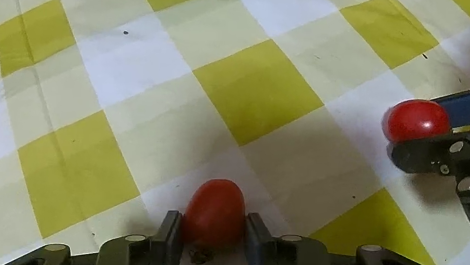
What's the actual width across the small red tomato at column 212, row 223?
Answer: I'd estimate 1.0 in.
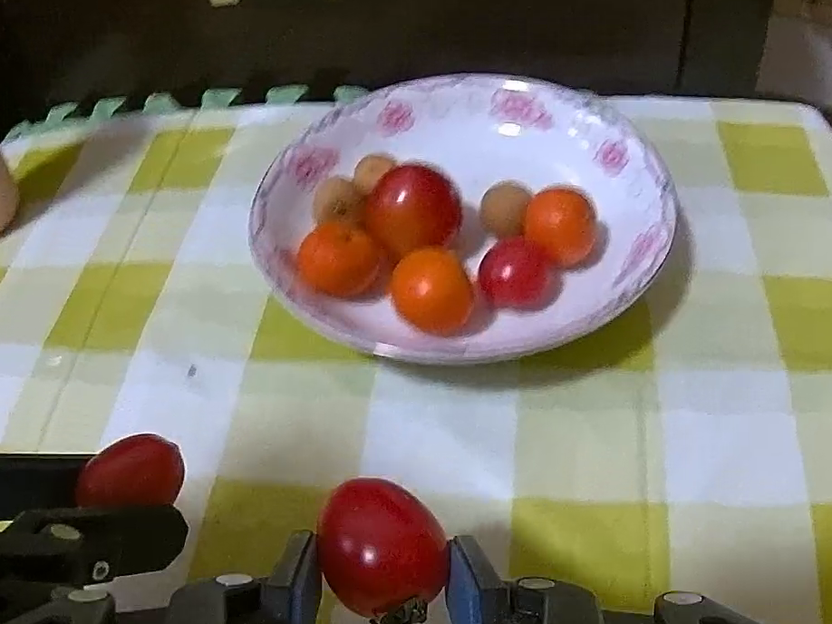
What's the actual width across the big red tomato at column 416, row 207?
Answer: I'd estimate 1.5 in.
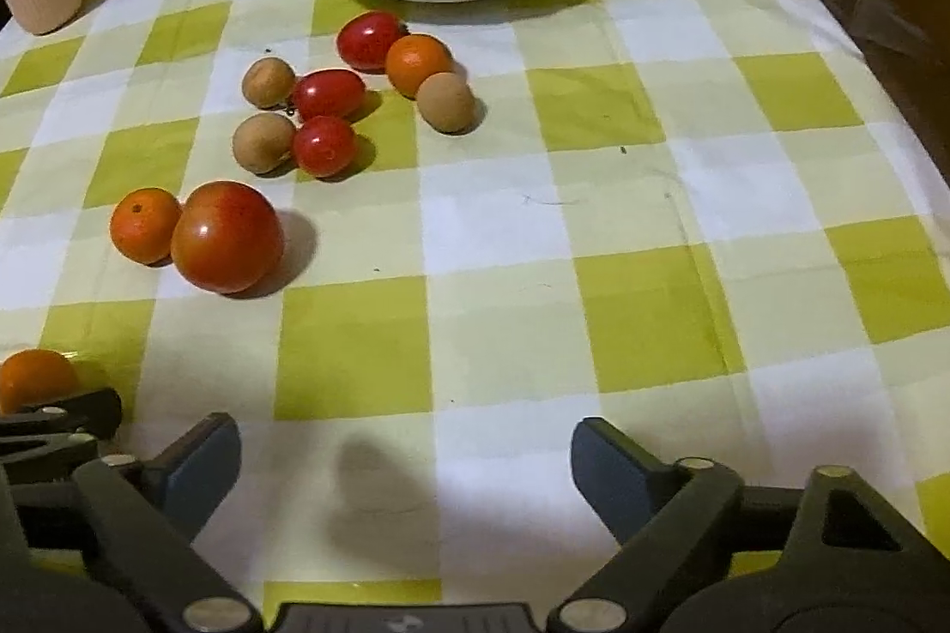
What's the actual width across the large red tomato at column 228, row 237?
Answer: I'd estimate 1.6 in.
